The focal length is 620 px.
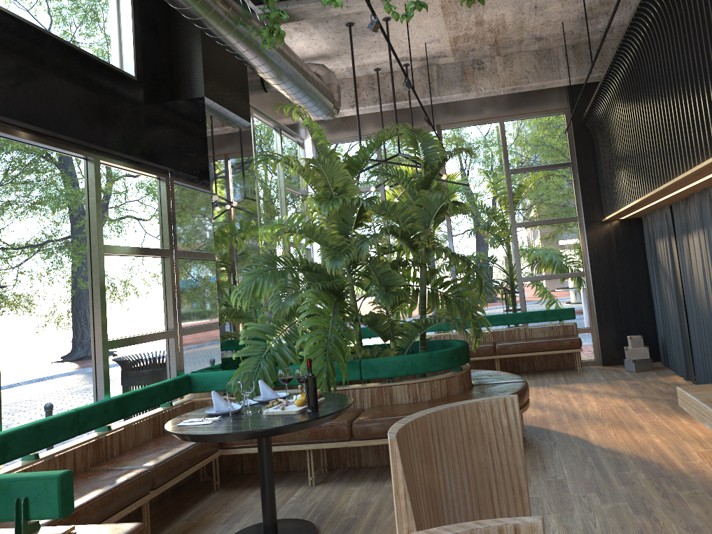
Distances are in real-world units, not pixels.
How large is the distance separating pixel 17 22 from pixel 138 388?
2.64 metres

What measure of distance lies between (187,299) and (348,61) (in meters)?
4.18

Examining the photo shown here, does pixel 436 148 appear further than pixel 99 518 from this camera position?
Yes

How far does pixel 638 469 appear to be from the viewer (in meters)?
4.24

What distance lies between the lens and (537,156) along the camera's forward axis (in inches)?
355

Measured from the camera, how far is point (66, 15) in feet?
14.8

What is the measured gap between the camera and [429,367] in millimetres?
5129

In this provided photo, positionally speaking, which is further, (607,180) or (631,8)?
(607,180)

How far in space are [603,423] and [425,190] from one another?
2.65m

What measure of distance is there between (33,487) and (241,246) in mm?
3766

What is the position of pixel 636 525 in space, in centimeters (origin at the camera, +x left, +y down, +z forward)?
(-153, 140, 337)

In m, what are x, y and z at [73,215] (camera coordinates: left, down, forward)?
(1.97, -0.37, 4.55)

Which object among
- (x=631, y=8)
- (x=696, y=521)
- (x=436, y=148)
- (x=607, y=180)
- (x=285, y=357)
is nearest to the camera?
(x=696, y=521)

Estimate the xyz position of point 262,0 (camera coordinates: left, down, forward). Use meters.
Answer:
(0.79, -2.24, 5.17)

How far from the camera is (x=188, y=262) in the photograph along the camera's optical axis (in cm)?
567

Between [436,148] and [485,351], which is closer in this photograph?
[436,148]

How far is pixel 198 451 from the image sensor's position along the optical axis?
180 inches

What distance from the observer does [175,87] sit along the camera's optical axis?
5727mm

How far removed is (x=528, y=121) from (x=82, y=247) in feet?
21.9

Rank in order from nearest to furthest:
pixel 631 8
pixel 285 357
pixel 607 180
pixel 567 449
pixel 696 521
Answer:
pixel 696 521, pixel 567 449, pixel 285 357, pixel 631 8, pixel 607 180

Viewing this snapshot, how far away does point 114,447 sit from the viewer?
4.51 metres

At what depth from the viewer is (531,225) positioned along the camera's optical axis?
8980 mm

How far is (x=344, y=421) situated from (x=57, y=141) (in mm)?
2793
